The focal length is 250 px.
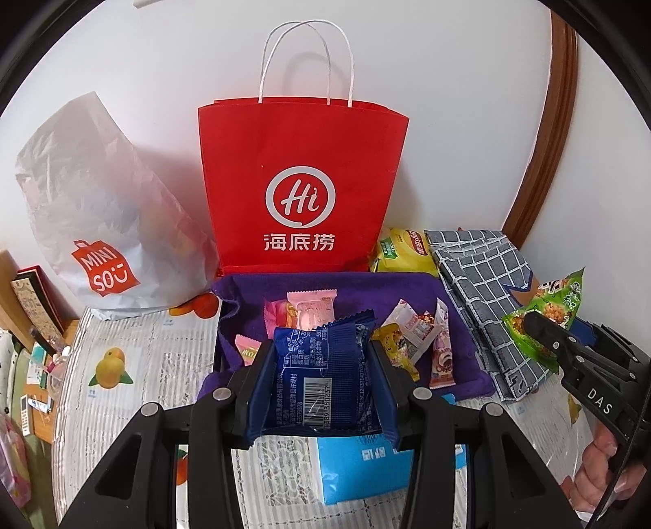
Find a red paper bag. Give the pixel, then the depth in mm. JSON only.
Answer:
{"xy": [301, 191], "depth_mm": 280}

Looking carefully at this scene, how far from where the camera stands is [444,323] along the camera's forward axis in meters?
0.31

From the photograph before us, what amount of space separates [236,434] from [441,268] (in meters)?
0.41

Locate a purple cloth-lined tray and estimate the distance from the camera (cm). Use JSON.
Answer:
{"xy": [366, 285], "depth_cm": 38.4}

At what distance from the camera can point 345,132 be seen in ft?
0.76

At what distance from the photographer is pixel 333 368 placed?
10.1 centimetres

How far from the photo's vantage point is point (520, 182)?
449 millimetres

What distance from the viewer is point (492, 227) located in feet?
1.77

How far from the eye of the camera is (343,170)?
26.5 cm

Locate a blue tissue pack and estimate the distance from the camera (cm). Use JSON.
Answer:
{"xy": [358, 464], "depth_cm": 17.1}

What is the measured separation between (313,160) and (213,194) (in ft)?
0.40

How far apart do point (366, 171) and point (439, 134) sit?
228 mm

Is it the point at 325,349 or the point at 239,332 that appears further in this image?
the point at 239,332

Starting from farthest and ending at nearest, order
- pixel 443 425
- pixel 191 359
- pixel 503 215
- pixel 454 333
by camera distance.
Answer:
1. pixel 503 215
2. pixel 454 333
3. pixel 191 359
4. pixel 443 425

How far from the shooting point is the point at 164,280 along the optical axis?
28.6 centimetres

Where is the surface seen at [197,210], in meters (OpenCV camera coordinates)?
(-0.209, -0.121, 0.375)

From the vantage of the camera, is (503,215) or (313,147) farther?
(503,215)

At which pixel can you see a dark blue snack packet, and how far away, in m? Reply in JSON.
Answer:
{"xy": [326, 374], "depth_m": 0.099}

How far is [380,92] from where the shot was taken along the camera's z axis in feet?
0.97

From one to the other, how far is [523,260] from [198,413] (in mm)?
607

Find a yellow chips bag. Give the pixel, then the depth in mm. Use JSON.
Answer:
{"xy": [403, 248], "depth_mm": 419}

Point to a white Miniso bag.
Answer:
(94, 228)

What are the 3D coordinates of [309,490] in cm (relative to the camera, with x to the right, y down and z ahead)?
(-1.2, 21.2, 19.1)
